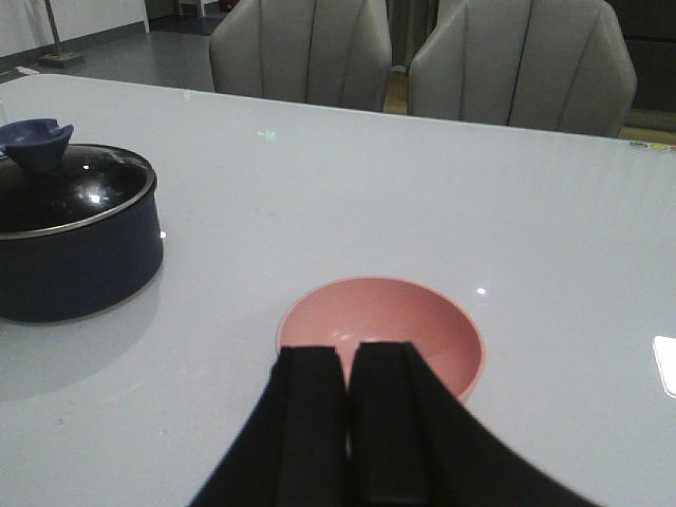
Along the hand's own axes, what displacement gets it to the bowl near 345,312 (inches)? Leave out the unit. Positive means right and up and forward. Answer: (0.1, -4.7, 10.0)
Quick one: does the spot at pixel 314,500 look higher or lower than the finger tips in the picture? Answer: Lower.
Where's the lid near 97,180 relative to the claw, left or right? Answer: left
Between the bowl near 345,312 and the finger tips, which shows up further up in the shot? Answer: The bowl near 345,312.
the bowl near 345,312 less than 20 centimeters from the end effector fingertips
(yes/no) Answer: No.
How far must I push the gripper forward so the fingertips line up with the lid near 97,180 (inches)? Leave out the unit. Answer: 13.1
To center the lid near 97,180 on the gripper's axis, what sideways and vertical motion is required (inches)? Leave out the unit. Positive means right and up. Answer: (-8.1, -1.4)
